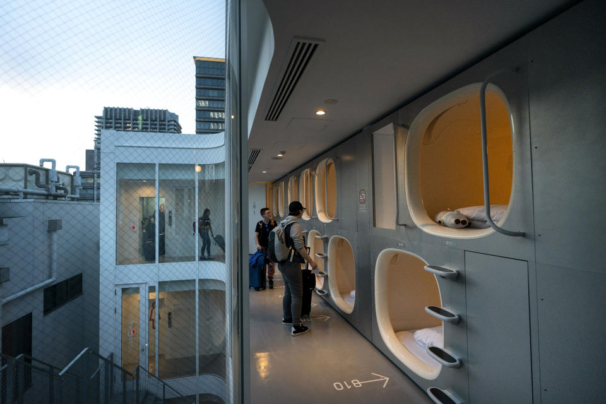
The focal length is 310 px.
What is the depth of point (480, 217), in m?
2.25
